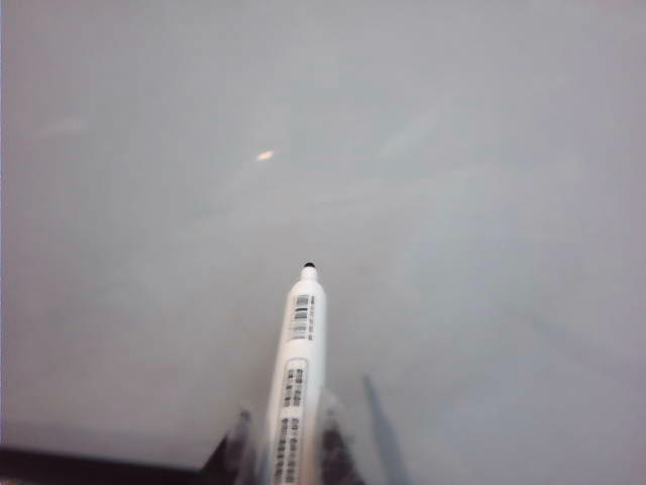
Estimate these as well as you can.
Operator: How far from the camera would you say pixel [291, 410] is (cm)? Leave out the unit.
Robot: 10.7
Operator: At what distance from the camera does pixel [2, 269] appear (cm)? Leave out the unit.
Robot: 32.1
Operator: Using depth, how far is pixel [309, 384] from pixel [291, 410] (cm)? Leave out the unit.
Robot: 1.0
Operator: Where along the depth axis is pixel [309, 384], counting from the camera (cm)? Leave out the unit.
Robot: 11.6
